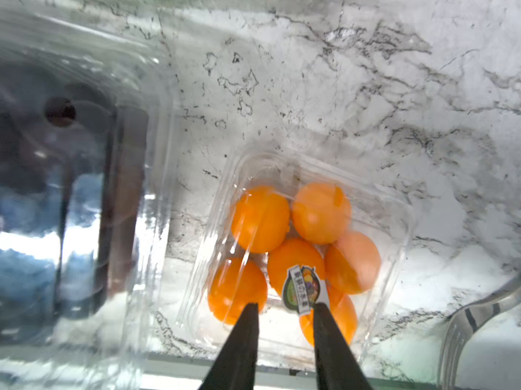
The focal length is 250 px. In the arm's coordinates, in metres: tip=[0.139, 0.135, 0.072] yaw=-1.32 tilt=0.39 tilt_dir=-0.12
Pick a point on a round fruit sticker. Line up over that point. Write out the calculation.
Round fruit sticker: pixel (305, 288)
Spot straight below the gripper: (277, 270)
Gap right in the image ≈ 0.015 m
Gap up in the image ≈ -0.008 m
Image right, in the arm's axes = (cos(yaw), sin(yaw)) = (cos(-1.32), sin(-1.32)) = (0.248, -0.969)
Image up, in the arm's axes = (-sin(yaw), cos(yaw)) = (0.969, 0.248)
Move = gap right · image right + gap up · image up = 0.015 · (0.248, -0.969) + (-0.008) · (0.969, 0.248) = (-0.004, -0.017) m
Target = tip + move = (0.139, 0.135) + (-0.004, -0.017) = (0.135, 0.118) m
Distance to move = √((-0.004)² + (-0.017)²) = 0.017 m
Lined up before the move (within 0.02 m)? 0.017 < 0.02, so yes
